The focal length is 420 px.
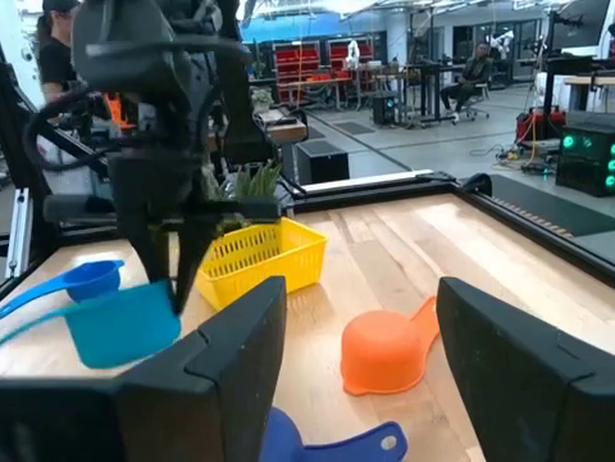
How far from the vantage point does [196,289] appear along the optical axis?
0.525m

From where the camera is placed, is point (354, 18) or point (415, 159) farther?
point (354, 18)

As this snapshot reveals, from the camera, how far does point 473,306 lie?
84 millimetres

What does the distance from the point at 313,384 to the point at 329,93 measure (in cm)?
485.4

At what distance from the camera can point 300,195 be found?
0.795 m

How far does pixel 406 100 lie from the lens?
478.4 centimetres

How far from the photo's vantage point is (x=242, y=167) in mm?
701

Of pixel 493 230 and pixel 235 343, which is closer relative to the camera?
pixel 235 343

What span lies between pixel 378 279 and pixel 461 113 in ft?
16.912

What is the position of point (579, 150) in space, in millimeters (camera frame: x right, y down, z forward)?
(2049, -602, 3003)

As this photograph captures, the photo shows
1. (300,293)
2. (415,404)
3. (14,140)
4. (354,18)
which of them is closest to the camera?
(415,404)

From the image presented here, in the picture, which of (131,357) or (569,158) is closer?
(131,357)

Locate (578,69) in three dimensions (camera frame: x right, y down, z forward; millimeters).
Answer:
(2090, -1239, 3071)

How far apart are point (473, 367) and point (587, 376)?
2.9 centimetres

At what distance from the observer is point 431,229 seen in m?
0.624

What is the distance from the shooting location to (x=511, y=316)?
0.258 feet

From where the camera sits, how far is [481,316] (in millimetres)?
80

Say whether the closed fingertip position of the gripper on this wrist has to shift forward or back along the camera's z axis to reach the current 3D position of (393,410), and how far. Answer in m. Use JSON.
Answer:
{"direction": "forward", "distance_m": 0.202}

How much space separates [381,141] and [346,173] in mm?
2154

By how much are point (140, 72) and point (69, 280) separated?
0.354m

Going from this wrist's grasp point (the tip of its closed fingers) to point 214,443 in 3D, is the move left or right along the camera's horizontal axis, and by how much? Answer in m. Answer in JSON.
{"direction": "left", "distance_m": 0.028}

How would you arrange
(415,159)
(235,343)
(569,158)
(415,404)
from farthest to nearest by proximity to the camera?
1. (415,159)
2. (569,158)
3. (415,404)
4. (235,343)

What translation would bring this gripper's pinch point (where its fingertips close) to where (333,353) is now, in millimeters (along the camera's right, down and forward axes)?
(10, 95, 274)

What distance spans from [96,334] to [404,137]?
4471mm

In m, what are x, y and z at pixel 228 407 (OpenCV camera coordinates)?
(-0.012, 0.026, 0.062)

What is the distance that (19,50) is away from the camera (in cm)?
69.3

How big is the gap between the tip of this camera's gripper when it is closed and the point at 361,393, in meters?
0.249
